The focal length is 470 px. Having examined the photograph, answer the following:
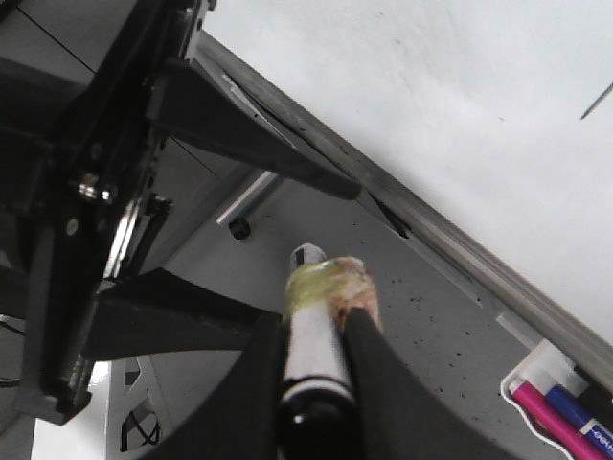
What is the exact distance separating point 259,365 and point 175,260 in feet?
4.76

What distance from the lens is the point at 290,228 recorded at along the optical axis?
1356 mm

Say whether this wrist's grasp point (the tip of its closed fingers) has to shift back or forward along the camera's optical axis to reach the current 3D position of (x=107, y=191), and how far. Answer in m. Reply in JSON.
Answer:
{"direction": "forward", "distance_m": 0.041}

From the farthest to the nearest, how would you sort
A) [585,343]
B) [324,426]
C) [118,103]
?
[585,343]
[118,103]
[324,426]

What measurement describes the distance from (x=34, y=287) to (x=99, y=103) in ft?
0.20

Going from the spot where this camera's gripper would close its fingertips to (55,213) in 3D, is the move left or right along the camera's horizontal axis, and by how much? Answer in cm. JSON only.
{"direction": "left", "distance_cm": 7.8}

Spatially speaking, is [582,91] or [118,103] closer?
[118,103]

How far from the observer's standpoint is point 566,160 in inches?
8.13

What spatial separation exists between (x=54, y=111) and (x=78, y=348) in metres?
0.08

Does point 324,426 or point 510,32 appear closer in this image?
point 324,426

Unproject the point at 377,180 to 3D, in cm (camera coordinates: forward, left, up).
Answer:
(30.7, -4.4, 2.6)

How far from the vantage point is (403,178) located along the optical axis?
291 millimetres

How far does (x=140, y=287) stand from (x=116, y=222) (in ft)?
0.08

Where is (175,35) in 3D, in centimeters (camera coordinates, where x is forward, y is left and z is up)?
(15.8, 4.5, 6.2)

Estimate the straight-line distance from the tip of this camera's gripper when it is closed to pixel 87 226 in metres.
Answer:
0.09

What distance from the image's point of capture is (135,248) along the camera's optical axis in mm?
185

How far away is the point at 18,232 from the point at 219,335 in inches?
3.03

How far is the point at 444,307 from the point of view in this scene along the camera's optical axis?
1.09m

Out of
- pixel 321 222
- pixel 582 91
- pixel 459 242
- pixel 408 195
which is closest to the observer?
pixel 582 91

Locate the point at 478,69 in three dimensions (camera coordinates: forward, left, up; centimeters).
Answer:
(22.7, -8.1, 7.2)

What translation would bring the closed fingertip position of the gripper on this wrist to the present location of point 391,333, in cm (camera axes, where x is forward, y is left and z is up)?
(99.8, -19.1, -23.6)

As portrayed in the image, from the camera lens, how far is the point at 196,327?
0.18m

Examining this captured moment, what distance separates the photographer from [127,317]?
171mm

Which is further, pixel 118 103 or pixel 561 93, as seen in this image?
pixel 561 93

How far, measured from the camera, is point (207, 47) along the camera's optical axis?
443 millimetres

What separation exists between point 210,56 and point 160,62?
0.995 ft

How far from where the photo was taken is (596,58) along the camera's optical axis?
7.30 inches
